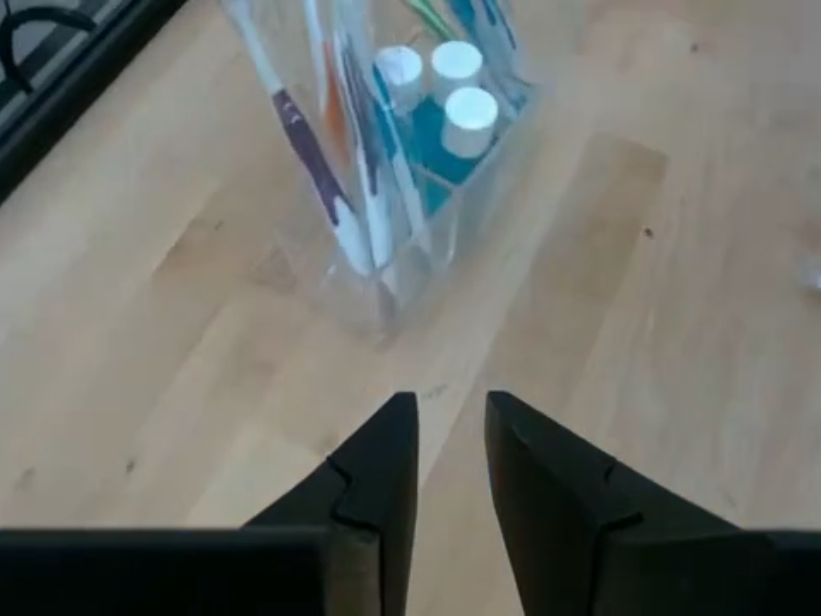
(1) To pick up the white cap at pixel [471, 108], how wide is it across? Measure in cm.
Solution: 2.0 cm
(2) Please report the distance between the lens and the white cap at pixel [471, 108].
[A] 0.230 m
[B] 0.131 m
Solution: A
